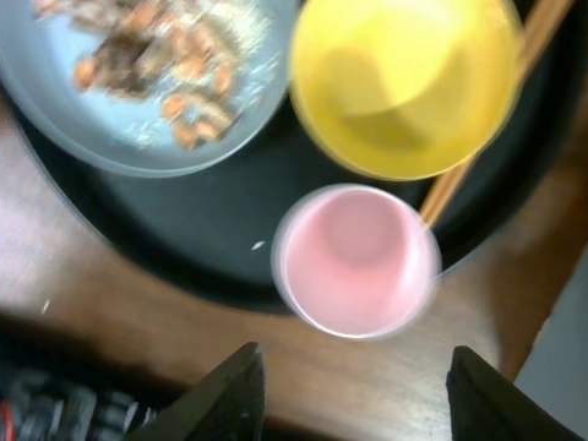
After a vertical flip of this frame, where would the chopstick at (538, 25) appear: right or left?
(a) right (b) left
(a) right
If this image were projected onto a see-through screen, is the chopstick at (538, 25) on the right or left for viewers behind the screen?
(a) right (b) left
(b) left
